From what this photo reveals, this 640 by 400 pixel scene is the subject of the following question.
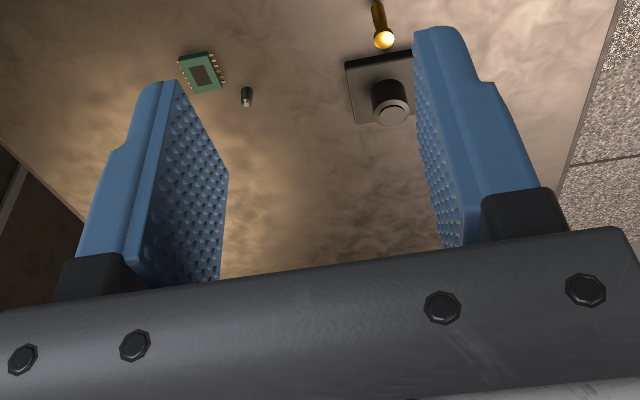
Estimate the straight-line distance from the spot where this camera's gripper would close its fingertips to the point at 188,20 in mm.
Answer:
675

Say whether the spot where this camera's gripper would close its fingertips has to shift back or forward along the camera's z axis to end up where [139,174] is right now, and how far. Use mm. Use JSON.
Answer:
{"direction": "back", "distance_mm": 30}

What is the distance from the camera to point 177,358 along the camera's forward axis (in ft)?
0.215

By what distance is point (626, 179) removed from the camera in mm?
2368

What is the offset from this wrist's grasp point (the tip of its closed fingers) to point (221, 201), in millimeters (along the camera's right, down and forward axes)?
(-24, 24, 5)

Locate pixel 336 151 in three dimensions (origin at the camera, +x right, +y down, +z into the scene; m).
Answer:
(0.034, -0.099, 0.971)

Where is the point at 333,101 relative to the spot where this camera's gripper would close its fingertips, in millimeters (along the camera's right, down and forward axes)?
(28, -155, 736)

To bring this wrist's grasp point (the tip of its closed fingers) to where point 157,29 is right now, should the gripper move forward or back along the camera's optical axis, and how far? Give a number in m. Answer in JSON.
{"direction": "forward", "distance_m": 0.605}

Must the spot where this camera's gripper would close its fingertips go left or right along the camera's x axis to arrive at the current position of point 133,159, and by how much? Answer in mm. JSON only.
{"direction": "left", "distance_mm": 37}

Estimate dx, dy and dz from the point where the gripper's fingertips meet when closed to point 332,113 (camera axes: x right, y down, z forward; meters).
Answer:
(0.026, -0.137, 0.759)

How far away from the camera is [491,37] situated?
2.539 feet

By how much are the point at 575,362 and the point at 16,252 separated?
85.53 inches

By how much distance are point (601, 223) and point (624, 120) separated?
0.841 metres

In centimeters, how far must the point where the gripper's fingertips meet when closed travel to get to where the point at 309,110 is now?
76.4

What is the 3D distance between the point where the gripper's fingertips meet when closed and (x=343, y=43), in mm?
681

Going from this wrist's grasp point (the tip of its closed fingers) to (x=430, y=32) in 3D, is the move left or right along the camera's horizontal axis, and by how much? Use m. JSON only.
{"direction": "right", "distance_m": 0.028}

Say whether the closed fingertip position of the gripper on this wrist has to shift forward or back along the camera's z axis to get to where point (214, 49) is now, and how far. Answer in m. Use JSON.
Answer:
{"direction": "forward", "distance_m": 0.638}

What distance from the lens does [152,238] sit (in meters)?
0.093

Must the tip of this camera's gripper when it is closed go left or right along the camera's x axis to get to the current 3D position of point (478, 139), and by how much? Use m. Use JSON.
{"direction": "right", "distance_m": 0.032}
